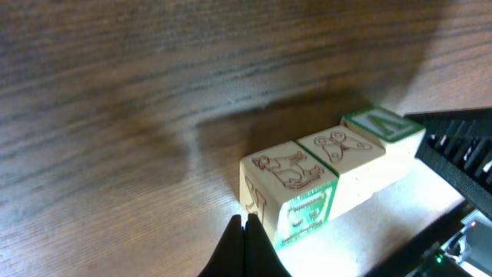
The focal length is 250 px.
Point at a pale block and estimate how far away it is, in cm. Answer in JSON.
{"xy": [346, 151], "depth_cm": 11.2}
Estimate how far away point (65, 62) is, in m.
0.063
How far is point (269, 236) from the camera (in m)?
0.100
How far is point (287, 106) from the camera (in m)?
0.109
